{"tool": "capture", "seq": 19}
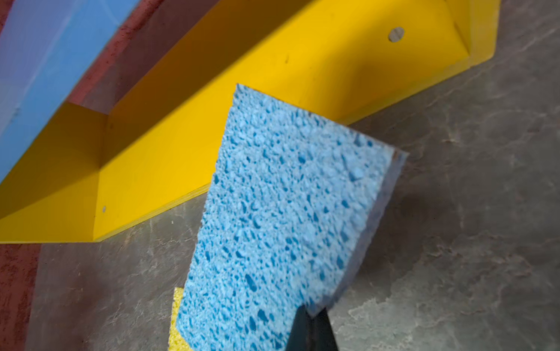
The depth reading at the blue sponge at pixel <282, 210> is 9.9 cm.
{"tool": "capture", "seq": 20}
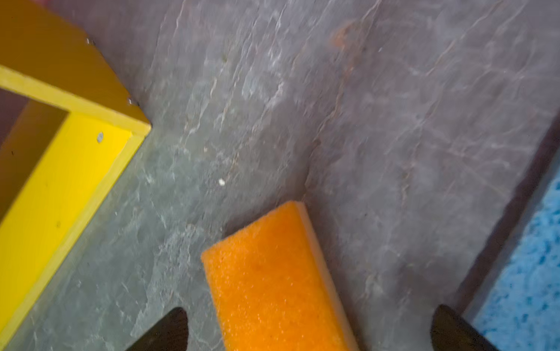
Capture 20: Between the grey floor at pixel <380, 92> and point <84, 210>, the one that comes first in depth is the grey floor at pixel <380, 92>.
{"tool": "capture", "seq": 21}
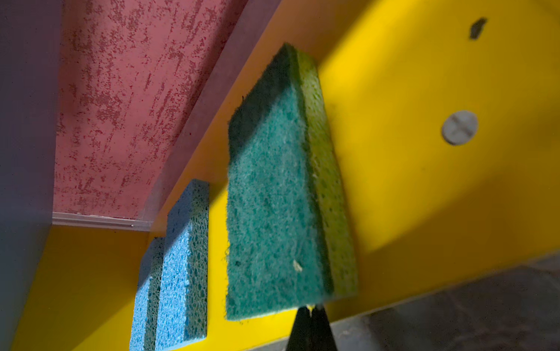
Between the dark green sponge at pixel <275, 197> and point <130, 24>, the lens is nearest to the dark green sponge at pixel <275, 197>.
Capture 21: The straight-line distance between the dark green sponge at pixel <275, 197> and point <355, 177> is 3.4 cm.
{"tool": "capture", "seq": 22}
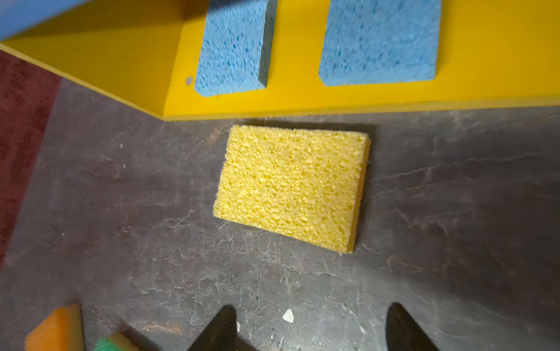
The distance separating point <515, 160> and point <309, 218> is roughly 12.6 cm.
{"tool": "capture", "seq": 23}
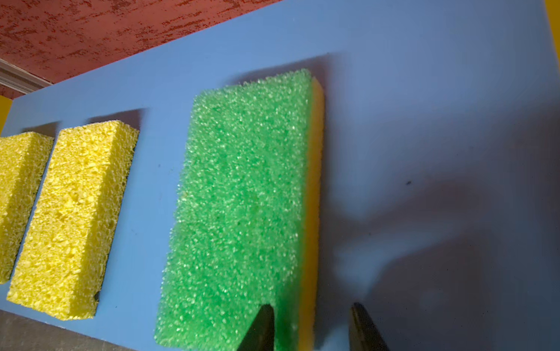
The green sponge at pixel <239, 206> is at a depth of 11.9 cm.
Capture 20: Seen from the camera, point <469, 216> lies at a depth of 11.6 cm.
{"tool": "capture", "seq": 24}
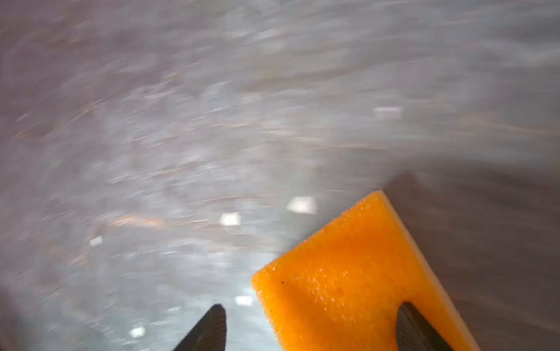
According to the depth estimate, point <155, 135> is 19.3 cm from the camera.
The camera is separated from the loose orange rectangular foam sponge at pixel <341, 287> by 9.6 cm.
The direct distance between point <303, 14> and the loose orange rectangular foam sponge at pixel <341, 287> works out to 12.7 cm.
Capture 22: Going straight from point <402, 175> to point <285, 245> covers 10.0 cm.
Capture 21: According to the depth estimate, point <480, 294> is 6.6 cm from the camera.
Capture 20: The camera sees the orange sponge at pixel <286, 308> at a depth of 13.5 cm.
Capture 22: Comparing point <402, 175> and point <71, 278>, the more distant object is point <71, 278>.
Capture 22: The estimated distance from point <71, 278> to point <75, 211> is 8.1 cm.
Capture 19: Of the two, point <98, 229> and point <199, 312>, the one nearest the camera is point <199, 312>.
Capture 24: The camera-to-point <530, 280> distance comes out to 8.2 cm.
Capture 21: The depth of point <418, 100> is 7.9 cm.
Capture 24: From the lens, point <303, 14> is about 13.3 cm away.
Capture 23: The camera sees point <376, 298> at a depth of 9.9 cm.
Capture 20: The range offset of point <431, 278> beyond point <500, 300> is 2.3 cm.
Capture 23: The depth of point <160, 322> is 12.4 cm.
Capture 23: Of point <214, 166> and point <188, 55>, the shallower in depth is point <214, 166>.
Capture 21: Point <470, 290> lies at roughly 6.8 cm from the camera.
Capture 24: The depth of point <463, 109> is 9.4 cm.
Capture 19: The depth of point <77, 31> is 9.6 cm.
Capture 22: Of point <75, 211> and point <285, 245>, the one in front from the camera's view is point <285, 245>.
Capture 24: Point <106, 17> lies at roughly 23.1 cm from the camera.
